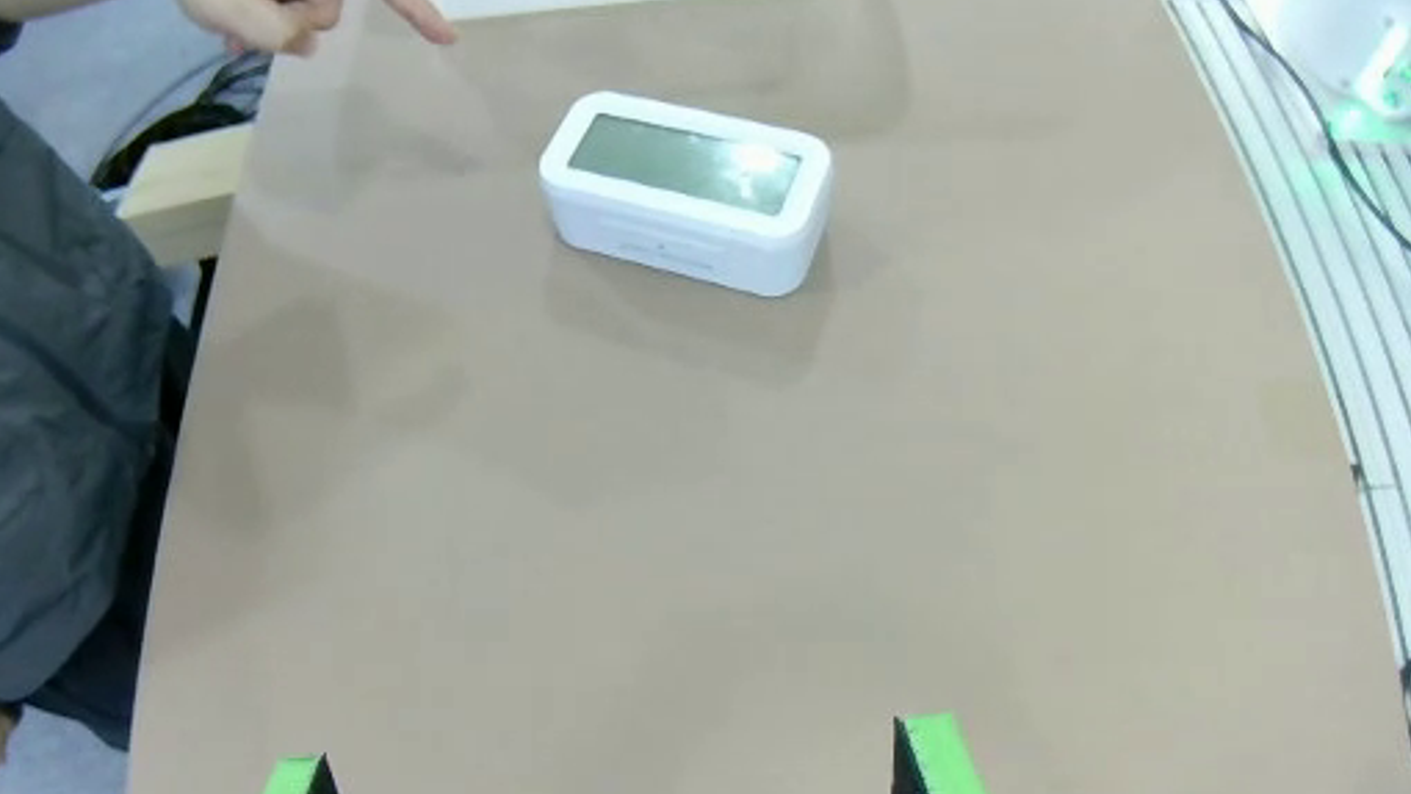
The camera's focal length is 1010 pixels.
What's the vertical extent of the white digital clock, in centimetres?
4.7
